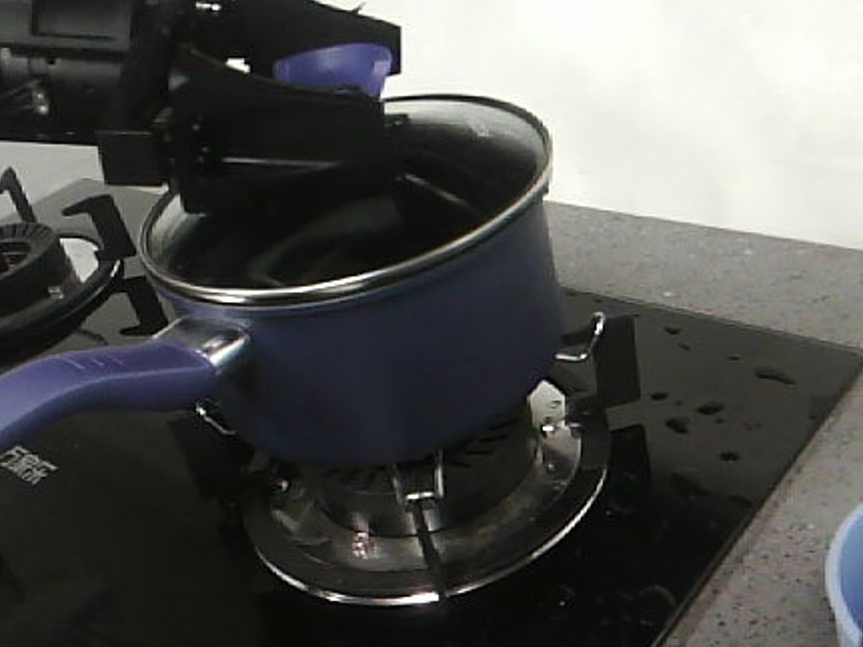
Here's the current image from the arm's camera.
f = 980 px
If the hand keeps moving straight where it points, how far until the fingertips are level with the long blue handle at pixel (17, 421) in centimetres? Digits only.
16.3

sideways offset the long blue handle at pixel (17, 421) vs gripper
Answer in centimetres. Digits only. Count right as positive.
-13.7

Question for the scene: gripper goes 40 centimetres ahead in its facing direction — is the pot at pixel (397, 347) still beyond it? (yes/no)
no

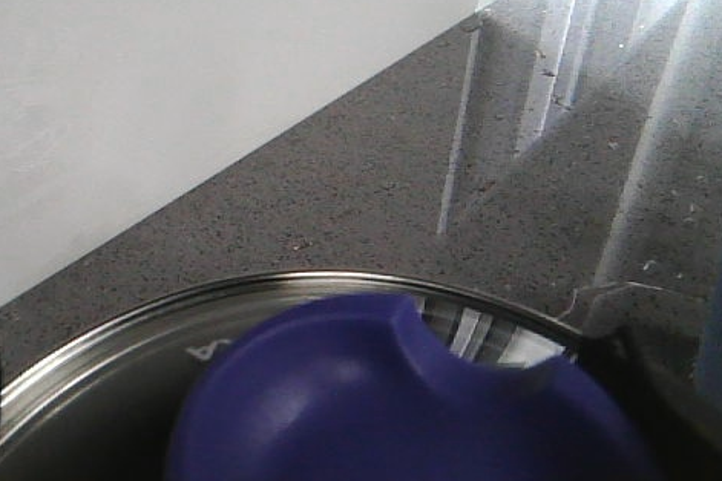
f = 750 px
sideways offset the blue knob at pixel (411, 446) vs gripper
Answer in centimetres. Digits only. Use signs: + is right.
+1.7

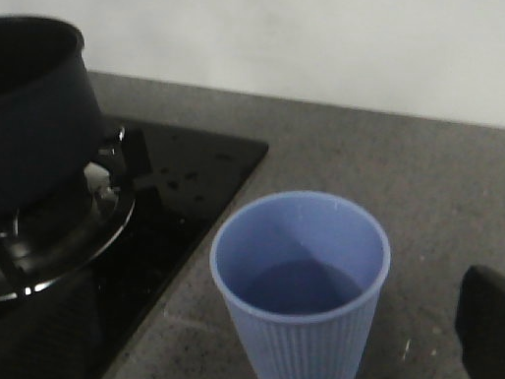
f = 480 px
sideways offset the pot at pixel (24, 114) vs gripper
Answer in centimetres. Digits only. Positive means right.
-15.2

